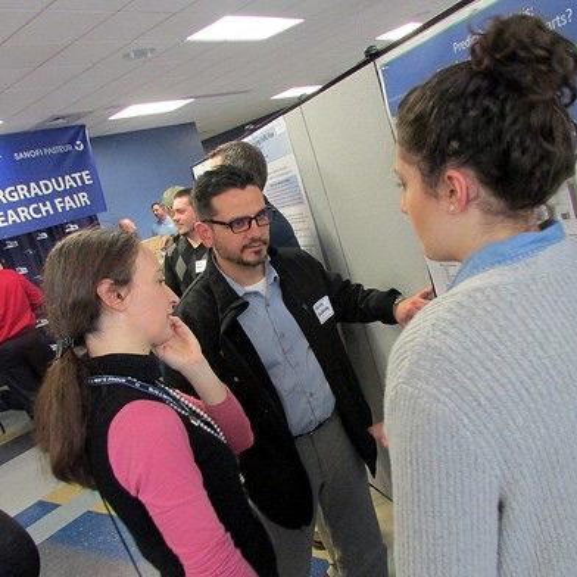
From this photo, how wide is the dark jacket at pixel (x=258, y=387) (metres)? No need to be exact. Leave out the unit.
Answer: 0.5
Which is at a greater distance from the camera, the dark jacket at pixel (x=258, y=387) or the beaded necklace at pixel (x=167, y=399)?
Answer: dark jacket
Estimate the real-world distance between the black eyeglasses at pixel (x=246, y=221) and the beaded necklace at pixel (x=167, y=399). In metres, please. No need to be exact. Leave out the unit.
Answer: 0.6
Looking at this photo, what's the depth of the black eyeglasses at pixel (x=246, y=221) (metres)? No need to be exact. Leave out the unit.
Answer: 1.8
